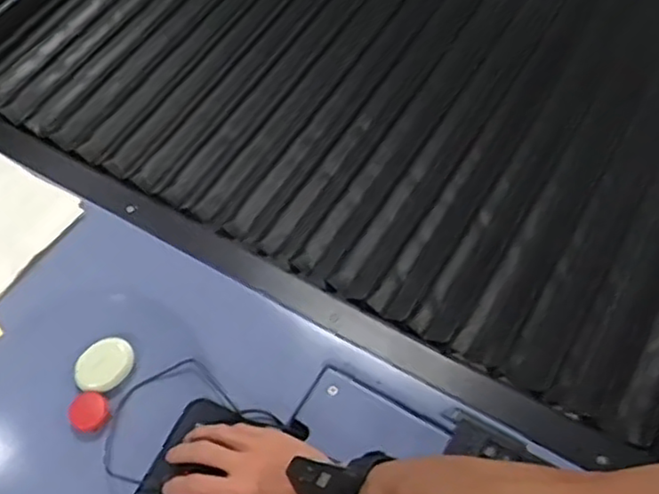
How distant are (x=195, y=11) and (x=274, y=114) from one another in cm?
22.8

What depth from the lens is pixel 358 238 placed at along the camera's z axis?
763 mm

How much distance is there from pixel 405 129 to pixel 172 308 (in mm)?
344

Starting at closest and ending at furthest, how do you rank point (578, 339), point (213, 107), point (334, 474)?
point (334, 474), point (578, 339), point (213, 107)

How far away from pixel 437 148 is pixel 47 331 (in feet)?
1.574

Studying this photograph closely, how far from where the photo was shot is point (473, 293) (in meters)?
0.736

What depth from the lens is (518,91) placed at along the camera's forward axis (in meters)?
0.868

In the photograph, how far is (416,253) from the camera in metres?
0.745

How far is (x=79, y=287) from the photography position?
29.95 inches

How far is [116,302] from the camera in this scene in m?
0.747

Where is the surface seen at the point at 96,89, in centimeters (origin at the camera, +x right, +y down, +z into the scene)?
(-30.4, -20.6, 89.7)

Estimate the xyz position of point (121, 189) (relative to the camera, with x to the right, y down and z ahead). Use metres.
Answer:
(-0.244, -0.067, 0.806)

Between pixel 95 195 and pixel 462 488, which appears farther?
pixel 95 195

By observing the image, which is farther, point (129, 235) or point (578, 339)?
point (129, 235)

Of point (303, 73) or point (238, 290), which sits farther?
point (303, 73)

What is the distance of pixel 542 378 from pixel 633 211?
0.756 feet

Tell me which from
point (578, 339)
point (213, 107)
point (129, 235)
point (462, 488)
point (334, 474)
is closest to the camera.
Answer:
point (462, 488)

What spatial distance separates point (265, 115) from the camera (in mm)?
862

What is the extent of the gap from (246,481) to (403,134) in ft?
1.447

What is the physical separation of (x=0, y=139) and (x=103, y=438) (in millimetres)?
410

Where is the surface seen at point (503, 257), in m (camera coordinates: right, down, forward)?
(0.190, 0.011, 0.756)

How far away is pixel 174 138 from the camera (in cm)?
83.8

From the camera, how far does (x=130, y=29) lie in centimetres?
95.4
